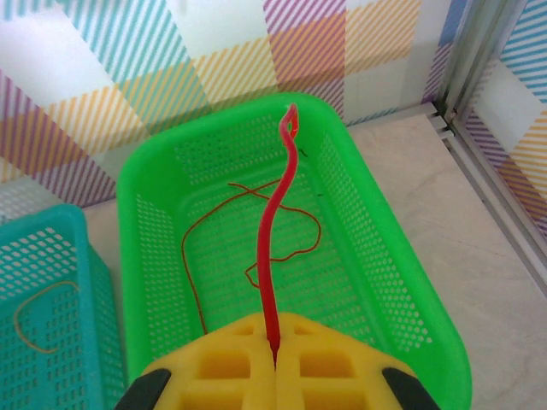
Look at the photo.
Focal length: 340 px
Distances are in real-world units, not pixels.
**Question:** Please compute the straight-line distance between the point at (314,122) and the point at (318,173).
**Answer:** About 0.073 m.

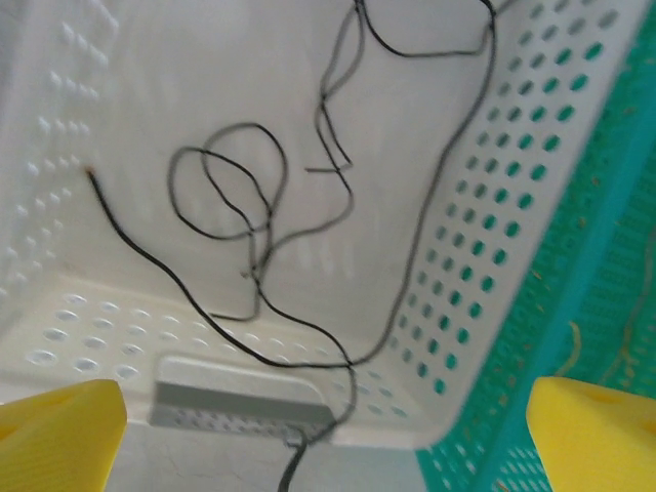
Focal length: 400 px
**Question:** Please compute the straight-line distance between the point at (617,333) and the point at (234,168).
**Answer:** About 0.351 m.

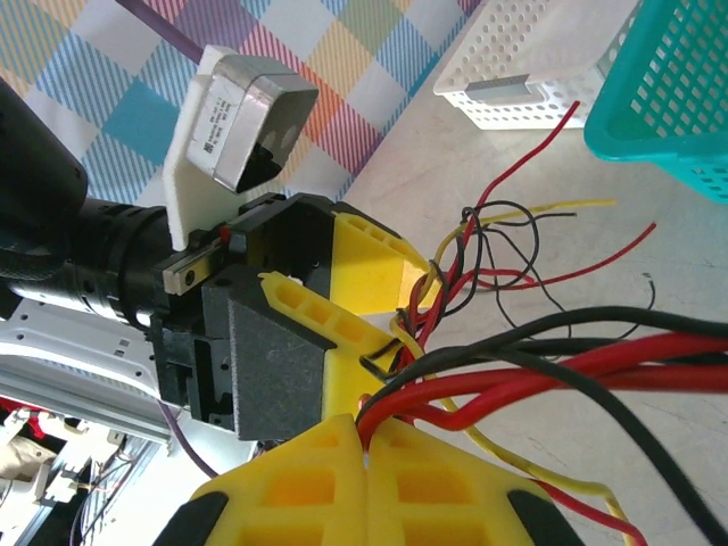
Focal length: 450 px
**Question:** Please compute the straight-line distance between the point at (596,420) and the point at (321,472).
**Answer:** About 0.279 m.

